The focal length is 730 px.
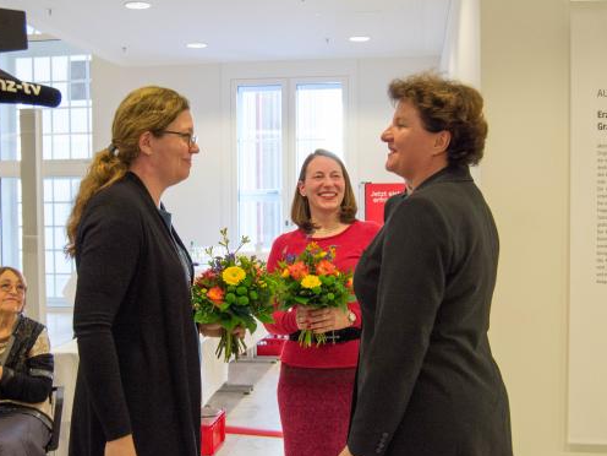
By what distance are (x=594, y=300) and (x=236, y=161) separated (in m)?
6.49

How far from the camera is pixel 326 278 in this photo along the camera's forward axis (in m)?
2.22

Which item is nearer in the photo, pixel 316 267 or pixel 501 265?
pixel 316 267

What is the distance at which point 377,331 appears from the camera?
4.88 ft

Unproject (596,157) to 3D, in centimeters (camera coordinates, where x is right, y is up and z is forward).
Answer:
(125, 30, 313)

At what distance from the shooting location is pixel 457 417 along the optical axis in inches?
58.3

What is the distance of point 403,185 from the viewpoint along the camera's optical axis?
7415 mm

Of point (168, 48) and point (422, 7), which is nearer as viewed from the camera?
point (422, 7)

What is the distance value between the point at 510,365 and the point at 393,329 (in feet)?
6.51

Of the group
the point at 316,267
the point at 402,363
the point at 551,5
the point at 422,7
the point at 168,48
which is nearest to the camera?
the point at 402,363

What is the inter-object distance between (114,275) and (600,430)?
8.18ft

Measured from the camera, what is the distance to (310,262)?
2294mm

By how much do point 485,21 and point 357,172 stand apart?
225 inches

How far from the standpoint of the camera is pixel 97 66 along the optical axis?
914 cm

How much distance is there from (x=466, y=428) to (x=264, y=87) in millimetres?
8063

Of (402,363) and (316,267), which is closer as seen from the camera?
(402,363)

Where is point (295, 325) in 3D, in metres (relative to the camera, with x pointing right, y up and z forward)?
(-0.03, -0.33, 2.47)

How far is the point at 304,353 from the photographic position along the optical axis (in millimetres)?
2485

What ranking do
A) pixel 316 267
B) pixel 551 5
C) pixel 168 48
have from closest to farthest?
pixel 316 267
pixel 551 5
pixel 168 48

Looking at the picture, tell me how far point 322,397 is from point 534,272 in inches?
49.8

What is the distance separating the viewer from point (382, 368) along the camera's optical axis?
4.79 feet

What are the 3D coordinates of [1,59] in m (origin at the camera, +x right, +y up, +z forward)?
(-3.94, 2.20, 9.42)

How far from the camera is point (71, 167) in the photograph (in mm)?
9421
